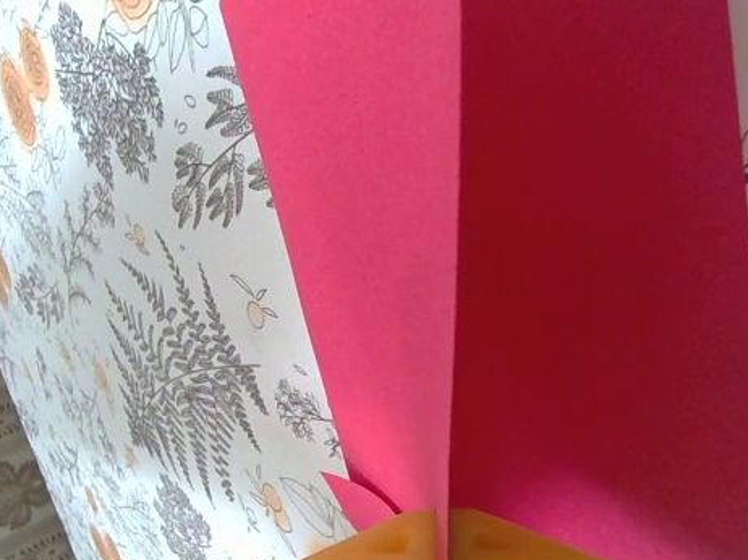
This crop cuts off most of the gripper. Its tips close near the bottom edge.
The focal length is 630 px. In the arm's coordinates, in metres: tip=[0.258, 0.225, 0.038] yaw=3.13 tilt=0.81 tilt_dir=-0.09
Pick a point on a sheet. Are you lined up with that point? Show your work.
Sheet: at (559, 233)
Where the gripper would land, going straight down: (532, 473)
Error right in the picture ≈ 0.002 m
Error up in the picture ≈ 0.042 m
Picture right, in the arm's axes = (cos(yaw), sin(yaw)) = (cos(3.13), sin(3.13)) = (-1.000, 0.012)
Picture up, in the arm's axes = (-sin(yaw), cos(yaw)) = (-0.012, -1.000)
Move = error right × picture right + error up × picture up = 0.002 × (-1.000, 0.012) + 0.042 × (-0.012, -1.000) = (-0.003, -0.042) m
Goal = tip + move = (0.258, 0.225) + (-0.003, -0.042) = (0.255, 0.183) m
Distance to move = √((-0.003)² + (-0.042)²) = 0.042 m
Lined up (within 0.02 m)? 0.042 ≥ 0.02, so no
